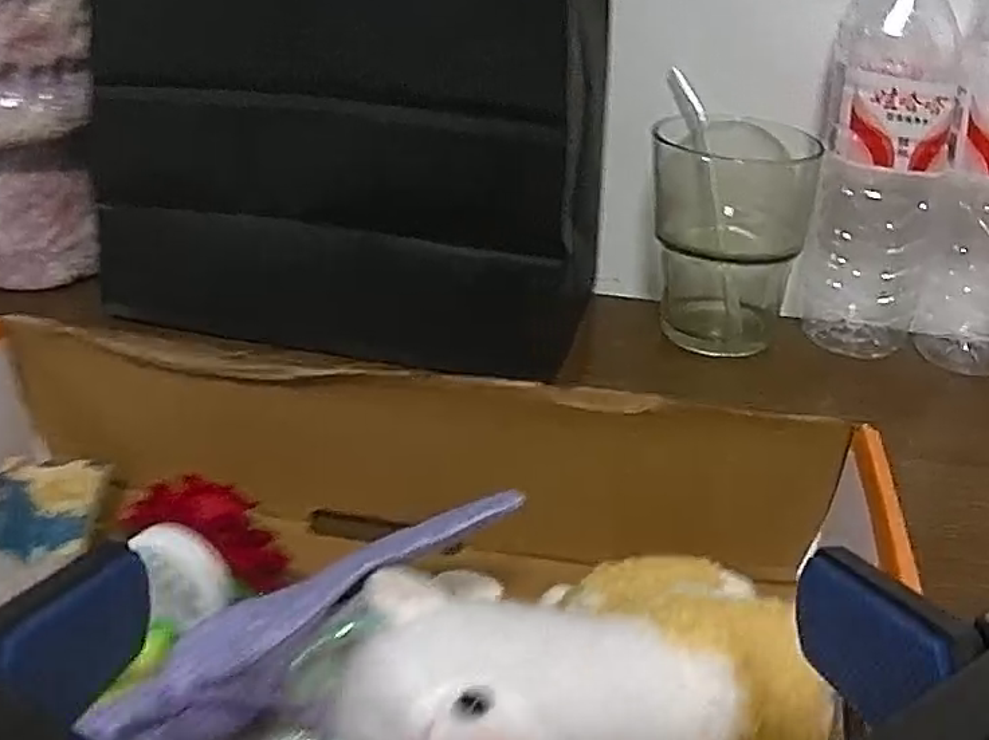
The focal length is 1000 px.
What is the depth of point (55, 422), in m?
0.384
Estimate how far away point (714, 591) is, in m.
0.235
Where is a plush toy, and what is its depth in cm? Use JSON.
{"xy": [663, 691], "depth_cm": 20.0}
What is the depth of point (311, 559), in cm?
35.3
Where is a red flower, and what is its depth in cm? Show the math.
Position in the image: (193, 503)
Edge pixels: (144, 493), (287, 559)
Span in the image = sqrt((287 - 144)^2 + (559 - 493)^2) = 157 px
Physical span: about 5.3 cm
Distance = focal length * physical span / span in the image = 1000 * 5.3 / 157 = 33.8 cm
